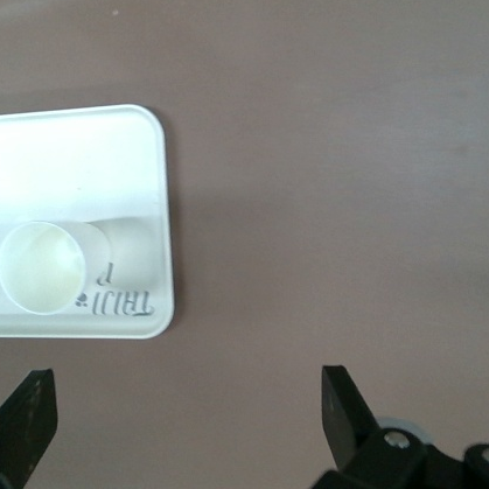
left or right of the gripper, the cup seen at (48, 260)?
left
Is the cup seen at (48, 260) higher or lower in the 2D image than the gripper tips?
higher
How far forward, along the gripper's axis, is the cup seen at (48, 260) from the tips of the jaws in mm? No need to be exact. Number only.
265
